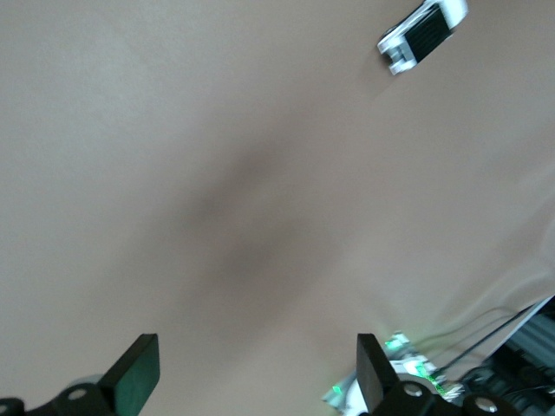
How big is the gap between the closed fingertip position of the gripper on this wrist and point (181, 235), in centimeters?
31.5

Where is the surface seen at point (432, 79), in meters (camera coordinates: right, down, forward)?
(0.223, -0.194, 0.489)

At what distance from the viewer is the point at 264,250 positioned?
496mm

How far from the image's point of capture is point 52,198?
39.4cm

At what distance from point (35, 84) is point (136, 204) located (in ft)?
0.542

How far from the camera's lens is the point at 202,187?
1.449ft

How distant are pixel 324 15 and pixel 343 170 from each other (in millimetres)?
204

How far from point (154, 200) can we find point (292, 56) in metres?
0.253

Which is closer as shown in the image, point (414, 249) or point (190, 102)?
point (190, 102)

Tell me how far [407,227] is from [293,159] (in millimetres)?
235

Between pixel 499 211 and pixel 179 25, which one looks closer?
pixel 179 25

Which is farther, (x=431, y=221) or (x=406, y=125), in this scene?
(x=431, y=221)

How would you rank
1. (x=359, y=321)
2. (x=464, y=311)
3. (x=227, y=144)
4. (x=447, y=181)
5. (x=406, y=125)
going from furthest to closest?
(x=464, y=311)
(x=359, y=321)
(x=447, y=181)
(x=406, y=125)
(x=227, y=144)

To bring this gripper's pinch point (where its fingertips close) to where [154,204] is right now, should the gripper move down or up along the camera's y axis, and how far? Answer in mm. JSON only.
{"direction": "up", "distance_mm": 72}

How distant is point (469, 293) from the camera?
2.140ft

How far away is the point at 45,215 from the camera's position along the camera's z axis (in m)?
0.398

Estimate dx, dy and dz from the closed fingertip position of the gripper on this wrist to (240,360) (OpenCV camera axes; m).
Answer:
(-0.054, 0.180, 0.380)

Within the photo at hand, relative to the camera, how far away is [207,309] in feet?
1.636

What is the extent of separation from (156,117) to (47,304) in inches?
11.03

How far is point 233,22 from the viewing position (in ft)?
1.288

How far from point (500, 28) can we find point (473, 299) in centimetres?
48.0

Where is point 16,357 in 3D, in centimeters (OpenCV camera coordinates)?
(-34.7, 19.2, 43.9)

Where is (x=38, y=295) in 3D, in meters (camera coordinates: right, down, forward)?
(-0.307, 0.106, 0.423)

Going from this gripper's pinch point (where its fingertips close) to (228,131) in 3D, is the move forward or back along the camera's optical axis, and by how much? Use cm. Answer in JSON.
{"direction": "forward", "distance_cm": 26.5}

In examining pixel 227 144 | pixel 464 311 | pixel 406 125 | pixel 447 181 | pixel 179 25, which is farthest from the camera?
pixel 464 311

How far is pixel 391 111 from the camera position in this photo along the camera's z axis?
0.485m

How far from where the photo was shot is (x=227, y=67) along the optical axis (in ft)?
1.330
